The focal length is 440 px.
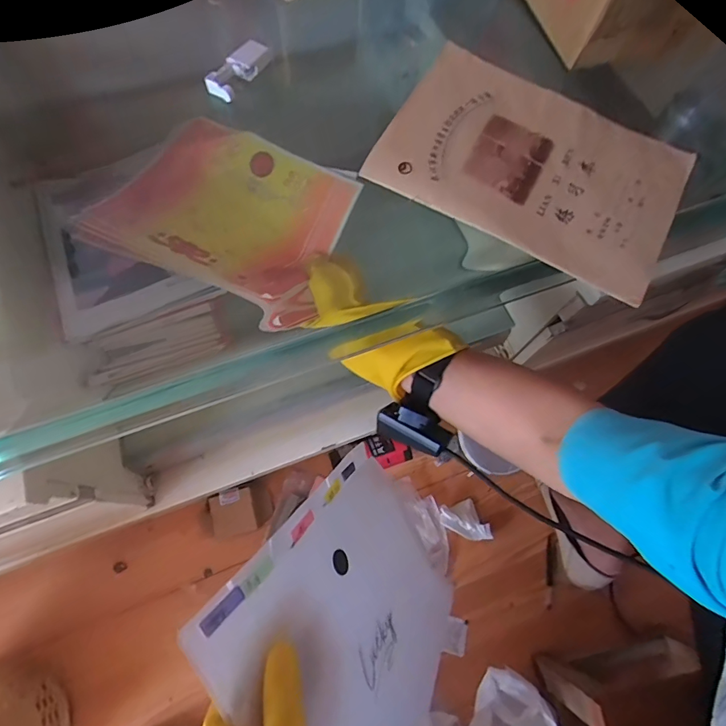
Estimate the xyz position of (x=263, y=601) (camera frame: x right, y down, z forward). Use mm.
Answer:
(-76, 183, 333)

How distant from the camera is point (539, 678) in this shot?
0.64 m

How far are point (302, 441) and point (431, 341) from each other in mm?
333

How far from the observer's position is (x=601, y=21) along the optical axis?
0.34 meters

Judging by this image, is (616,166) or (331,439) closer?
(616,166)

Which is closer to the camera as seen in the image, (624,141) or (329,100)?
(624,141)

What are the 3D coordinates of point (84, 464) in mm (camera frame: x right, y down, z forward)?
(-334, 122, 523)

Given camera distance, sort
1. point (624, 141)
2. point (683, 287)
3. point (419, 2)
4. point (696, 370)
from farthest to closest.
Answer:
1. point (683, 287)
2. point (696, 370)
3. point (419, 2)
4. point (624, 141)

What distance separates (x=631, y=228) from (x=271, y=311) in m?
0.32

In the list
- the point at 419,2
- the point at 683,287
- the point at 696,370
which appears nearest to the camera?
the point at 419,2

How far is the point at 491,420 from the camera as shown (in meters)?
0.37

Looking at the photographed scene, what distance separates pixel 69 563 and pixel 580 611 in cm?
80.2

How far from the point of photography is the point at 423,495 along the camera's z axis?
73.6 cm

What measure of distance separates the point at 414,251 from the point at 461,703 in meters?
0.64

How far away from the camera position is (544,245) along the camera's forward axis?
0.31 meters

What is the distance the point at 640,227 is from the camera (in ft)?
1.01

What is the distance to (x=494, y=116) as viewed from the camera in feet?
1.11

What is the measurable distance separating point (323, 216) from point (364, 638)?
1.459 feet

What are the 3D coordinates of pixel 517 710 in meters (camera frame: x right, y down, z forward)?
(0.202, 0.456, 0.568)

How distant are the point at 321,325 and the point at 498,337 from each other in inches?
13.90

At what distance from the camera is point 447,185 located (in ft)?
1.03

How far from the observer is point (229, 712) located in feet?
0.92
